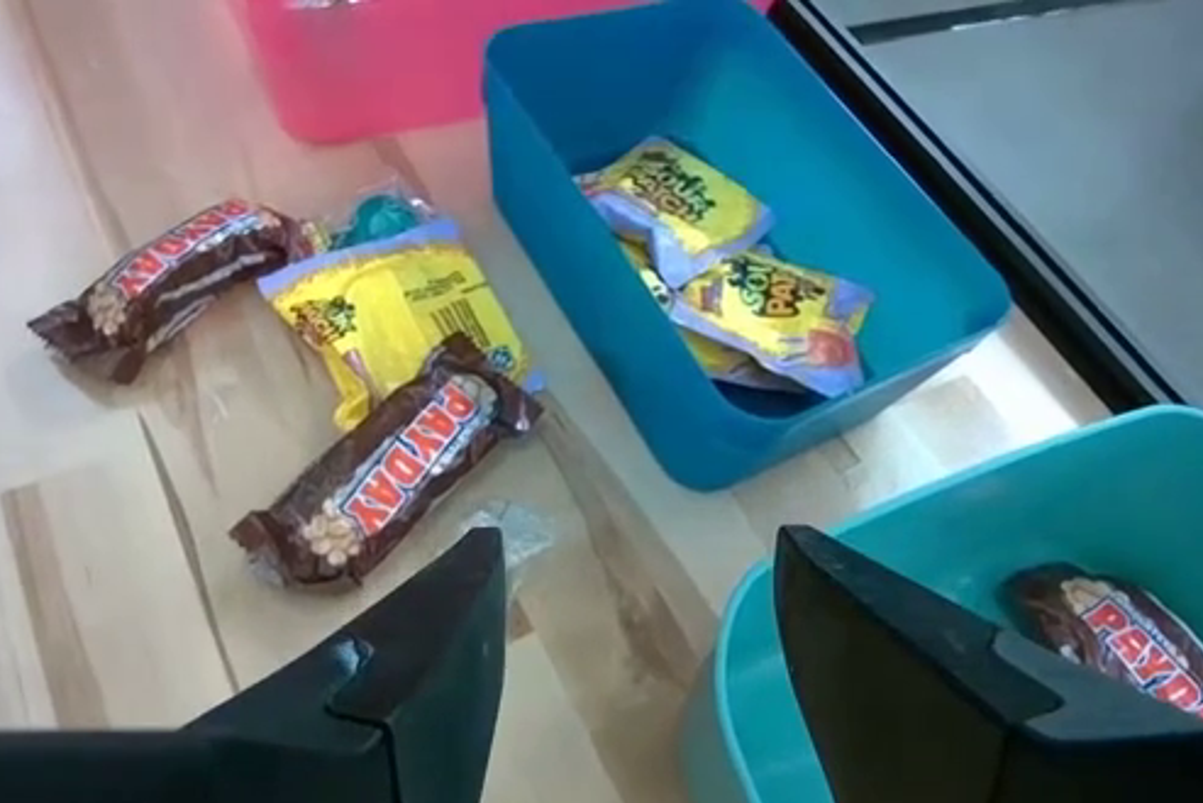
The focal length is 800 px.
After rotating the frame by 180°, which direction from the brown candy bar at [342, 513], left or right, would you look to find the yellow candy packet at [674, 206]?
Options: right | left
left

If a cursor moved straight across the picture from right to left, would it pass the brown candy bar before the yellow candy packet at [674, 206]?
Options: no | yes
no

